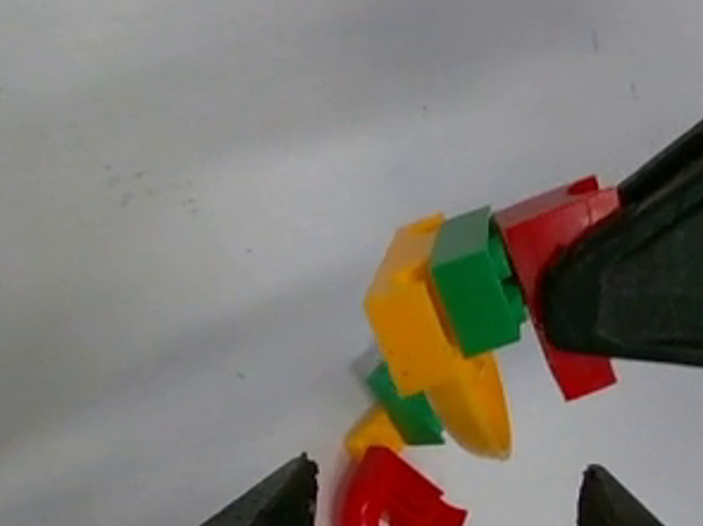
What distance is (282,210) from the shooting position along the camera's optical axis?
1.110 feet

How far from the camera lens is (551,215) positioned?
0.485 feet

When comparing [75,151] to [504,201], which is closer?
[75,151]

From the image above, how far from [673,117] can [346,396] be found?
0.918 ft

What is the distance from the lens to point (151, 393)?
29.5 cm

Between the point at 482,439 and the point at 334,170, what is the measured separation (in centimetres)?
21.4

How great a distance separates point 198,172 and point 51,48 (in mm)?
56

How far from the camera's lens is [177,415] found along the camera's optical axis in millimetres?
300

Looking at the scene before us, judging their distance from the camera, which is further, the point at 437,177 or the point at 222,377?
the point at 437,177

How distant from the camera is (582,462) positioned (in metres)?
0.417

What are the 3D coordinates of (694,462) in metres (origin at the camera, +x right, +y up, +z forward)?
(0.184, -0.107, 0.475)

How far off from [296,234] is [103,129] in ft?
0.242

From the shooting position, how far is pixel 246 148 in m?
0.334

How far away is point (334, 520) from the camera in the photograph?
327mm

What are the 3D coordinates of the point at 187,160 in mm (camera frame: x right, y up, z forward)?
(-52, 32, 318)

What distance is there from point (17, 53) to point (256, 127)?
0.079 meters

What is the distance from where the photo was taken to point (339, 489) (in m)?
0.332

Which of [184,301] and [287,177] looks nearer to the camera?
[184,301]

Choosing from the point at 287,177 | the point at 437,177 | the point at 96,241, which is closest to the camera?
the point at 96,241

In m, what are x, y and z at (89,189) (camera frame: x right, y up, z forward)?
(-0.077, 0.021, 0.296)

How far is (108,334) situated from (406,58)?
0.565ft

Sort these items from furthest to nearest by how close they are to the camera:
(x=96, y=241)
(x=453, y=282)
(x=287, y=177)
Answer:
(x=287, y=177)
(x=96, y=241)
(x=453, y=282)

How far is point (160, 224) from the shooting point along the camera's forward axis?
309 millimetres
